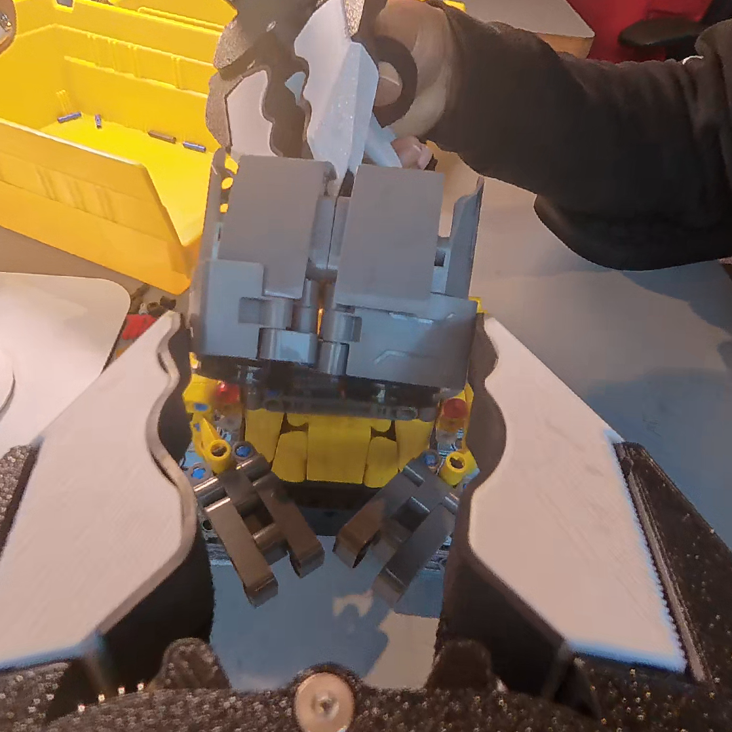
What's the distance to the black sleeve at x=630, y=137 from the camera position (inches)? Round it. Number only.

14

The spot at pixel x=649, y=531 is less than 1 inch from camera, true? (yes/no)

no

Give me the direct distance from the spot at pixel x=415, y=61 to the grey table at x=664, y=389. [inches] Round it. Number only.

10

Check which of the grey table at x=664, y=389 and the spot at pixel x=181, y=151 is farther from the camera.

spot at pixel x=181, y=151

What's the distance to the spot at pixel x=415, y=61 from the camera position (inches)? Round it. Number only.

10

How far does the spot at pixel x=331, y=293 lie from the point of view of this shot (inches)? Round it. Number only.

5

